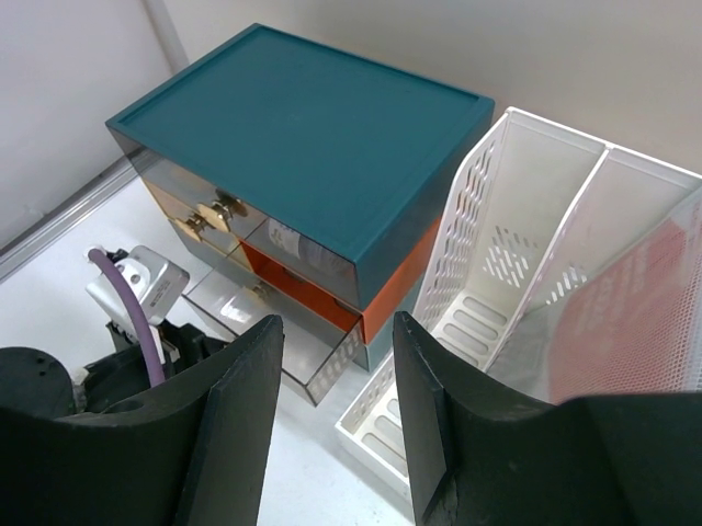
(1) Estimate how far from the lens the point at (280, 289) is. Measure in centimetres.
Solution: 49 cm
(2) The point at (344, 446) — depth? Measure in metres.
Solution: 0.45 m
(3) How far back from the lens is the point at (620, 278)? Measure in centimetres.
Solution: 34 cm
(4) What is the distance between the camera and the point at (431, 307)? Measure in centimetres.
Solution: 46 cm
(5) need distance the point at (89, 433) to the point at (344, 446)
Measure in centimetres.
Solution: 45 cm
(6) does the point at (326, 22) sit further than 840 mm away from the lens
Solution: no
